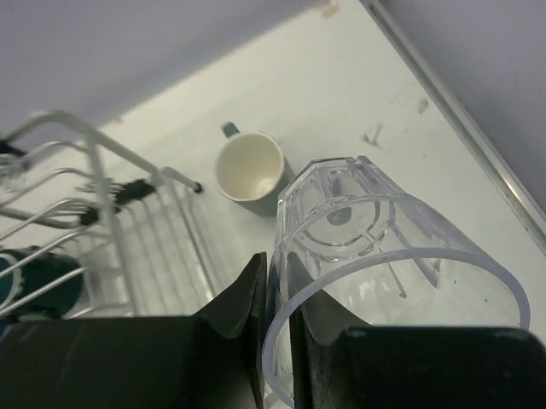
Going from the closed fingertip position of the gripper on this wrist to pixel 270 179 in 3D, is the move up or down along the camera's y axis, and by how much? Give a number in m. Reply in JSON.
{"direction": "up", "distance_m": 0.053}

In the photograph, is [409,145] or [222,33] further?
[222,33]

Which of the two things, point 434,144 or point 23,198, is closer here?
point 434,144

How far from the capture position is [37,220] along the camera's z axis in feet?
1.301

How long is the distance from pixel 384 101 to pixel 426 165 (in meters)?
0.109

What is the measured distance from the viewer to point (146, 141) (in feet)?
1.811

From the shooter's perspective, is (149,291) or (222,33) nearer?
(149,291)

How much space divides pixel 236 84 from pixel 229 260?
28.1cm

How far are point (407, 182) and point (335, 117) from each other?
0.448 ft

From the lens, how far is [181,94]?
56.2 cm

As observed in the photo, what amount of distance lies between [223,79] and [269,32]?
0.356ft

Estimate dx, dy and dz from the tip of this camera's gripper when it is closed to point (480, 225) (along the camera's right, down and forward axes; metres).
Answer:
(0.238, 0.000, 0.242)

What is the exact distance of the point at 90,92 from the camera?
0.561m

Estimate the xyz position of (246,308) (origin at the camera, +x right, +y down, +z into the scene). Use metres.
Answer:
(-0.008, 0.024, 0.081)

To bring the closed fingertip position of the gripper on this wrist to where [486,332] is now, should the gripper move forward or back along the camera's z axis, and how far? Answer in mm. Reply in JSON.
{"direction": "back", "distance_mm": 116}

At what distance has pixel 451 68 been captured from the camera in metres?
0.459

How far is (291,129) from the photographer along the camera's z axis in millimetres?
487

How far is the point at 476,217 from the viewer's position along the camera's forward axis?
395 mm

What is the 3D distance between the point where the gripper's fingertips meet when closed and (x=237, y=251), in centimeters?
31.8

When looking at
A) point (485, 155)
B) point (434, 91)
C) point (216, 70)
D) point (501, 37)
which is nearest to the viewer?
point (501, 37)

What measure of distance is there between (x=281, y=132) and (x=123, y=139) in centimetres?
27.9

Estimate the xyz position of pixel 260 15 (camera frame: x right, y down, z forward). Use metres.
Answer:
(-0.032, -0.323, 0.554)

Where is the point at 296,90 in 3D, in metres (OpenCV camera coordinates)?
(0.025, -0.179, 0.504)

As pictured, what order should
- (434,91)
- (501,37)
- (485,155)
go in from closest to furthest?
(501,37), (485,155), (434,91)

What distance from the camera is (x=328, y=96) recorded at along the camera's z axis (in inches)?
19.16

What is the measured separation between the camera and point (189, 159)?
52.0 cm

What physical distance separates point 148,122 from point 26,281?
0.301 metres
